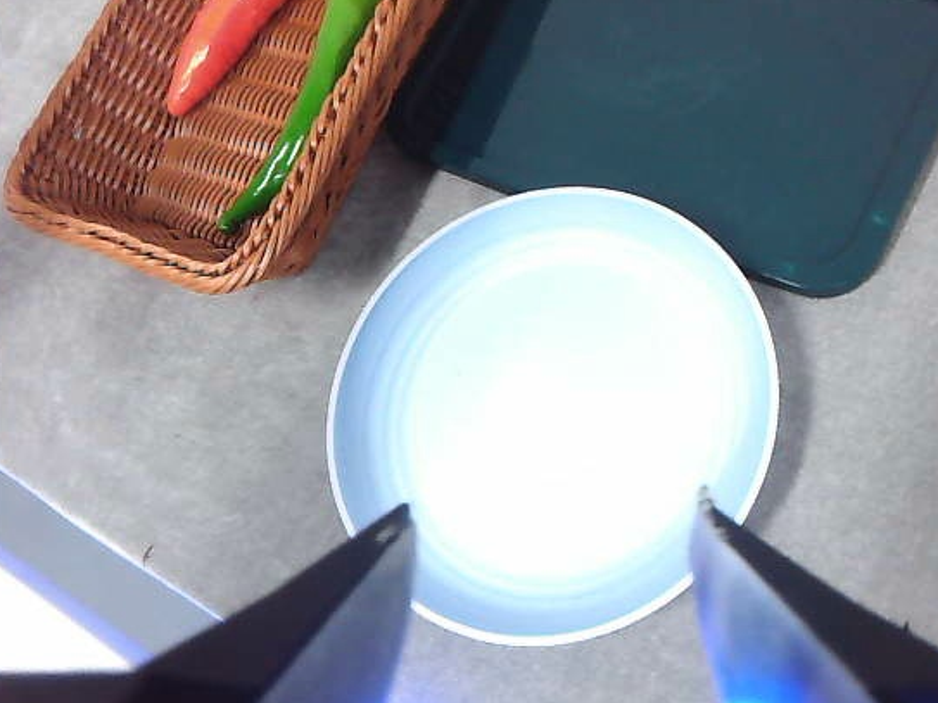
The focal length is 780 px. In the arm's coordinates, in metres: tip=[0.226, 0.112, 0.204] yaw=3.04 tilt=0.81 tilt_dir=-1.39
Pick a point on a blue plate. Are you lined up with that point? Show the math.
Blue plate: pixel (377, 377)
Going straight down, the gripper lands at: (682, 627)
Error right in the picture ≈ -0.141 m
Error up in the picture ≈ 0.116 m
Picture right, in the arm's axes = (cos(yaw), sin(yaw)) = (cos(3.04), sin(3.04)) = (-0.995, 0.101)
Picture up, in the arm's axes = (-sin(yaw), cos(yaw)) = (-0.101, -0.995)
Move = error right · picture right + error up · picture up = -0.141 · (-0.995, 0.101) + 0.116 · (-0.101, -0.995) = (0.129, -0.130) m
Goal = tip + move = (0.226, 0.112) + (0.129, -0.130) = (0.355, -0.018) m
Length of the move = √(0.129² + (-0.130)²) = 0.183 m
Lined up (within 0.02 m)? 0.183 ≥ 0.02, so no
